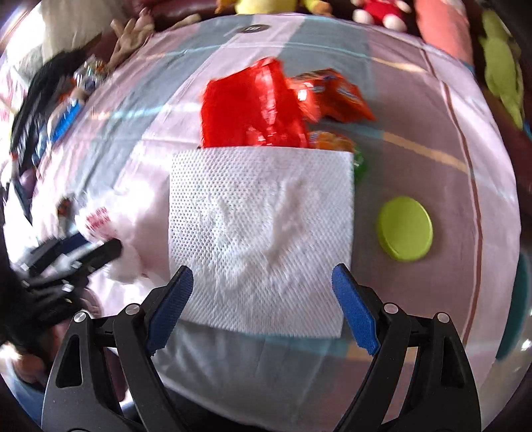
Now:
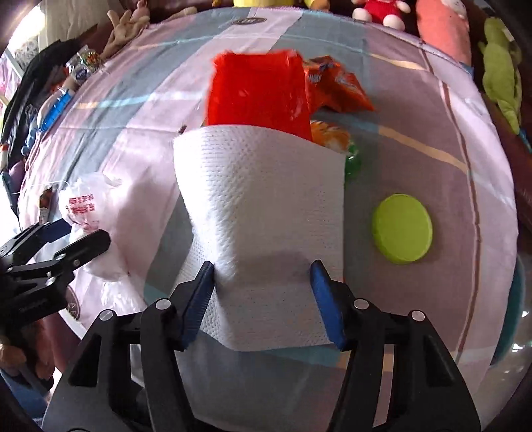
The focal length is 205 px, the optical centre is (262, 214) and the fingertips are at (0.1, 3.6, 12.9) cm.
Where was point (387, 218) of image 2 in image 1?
[390, 220]
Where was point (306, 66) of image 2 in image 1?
[310, 79]
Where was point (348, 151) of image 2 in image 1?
[354, 159]
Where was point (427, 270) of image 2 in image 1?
[429, 267]
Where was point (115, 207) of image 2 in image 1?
[134, 216]
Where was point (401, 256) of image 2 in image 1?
[404, 254]
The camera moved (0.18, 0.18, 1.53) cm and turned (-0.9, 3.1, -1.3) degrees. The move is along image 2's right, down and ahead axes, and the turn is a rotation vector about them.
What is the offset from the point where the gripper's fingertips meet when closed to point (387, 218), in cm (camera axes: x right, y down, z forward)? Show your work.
Same point in image 1: (390, 220)
Lens distortion: too large to triangulate
Estimated depth ≈ 13.2 cm
Right of the camera ≈ 9.3 cm
Down from the camera ≈ 0.3 cm
From the fingertips = (right, down, depth) − fingertips = (9.3, 0.3, 13.2) − (0.1, 3.6, 12.9) = (9.2, -3.3, 0.3) cm
Would the fingertips close on that exact spot? no
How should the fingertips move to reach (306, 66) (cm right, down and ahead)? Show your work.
Same point in image 1: (310, 79)
Lens distortion: too large to triangulate
Estimated depth ≈ 14.2 cm
Right of the camera ≈ 3.8 cm
Down from the camera ≈ -12.9 cm
From the fingertips = (right, down, depth) − fingertips = (3.8, -12.9, 14.2) − (0.1, 3.6, 12.9) = (3.7, -16.5, 1.3) cm
Would the fingertips close on that exact spot? no
